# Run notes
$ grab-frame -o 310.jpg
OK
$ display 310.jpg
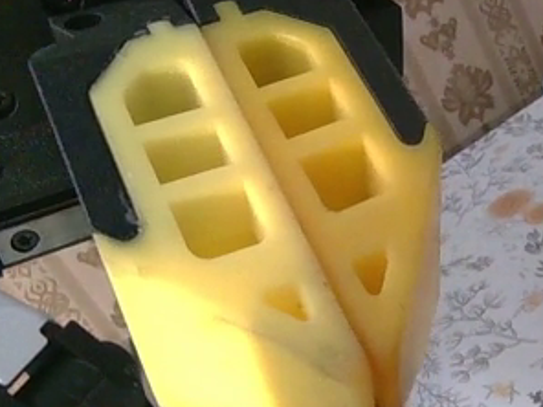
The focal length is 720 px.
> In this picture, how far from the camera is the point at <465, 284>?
The depth is 519 mm.
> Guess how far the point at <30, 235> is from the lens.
Approximately 160 mm.
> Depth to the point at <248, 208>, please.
Close to 99 mm.
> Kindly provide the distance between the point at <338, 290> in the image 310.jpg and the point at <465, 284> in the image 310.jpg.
It comes to 451 mm.
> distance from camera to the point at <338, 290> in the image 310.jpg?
About 92 mm from the camera.
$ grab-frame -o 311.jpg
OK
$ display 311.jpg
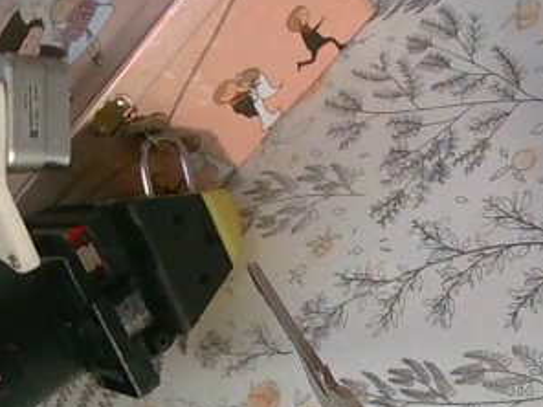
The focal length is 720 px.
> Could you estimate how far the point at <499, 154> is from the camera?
It's about 268 mm away.
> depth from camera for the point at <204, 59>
I'd estimate 323 mm.
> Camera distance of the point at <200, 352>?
About 340 mm.
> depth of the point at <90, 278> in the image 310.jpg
Estimated at 749 mm.
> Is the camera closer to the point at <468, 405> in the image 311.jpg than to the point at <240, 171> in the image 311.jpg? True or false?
True.
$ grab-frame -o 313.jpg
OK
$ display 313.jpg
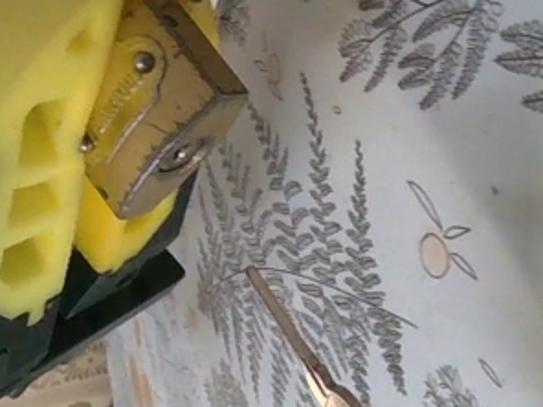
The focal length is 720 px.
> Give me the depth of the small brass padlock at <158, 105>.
Close to 107 mm.
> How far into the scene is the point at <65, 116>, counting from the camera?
Looks like 107 mm.
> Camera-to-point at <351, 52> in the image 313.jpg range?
About 137 mm from the camera.
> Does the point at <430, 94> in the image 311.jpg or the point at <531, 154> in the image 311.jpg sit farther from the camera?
My answer is the point at <430, 94> in the image 311.jpg.
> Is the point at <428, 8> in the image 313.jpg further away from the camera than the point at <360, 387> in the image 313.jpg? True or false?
False.
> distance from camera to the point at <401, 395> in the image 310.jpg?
About 92 mm.
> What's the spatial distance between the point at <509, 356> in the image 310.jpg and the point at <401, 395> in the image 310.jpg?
Approximately 367 mm.
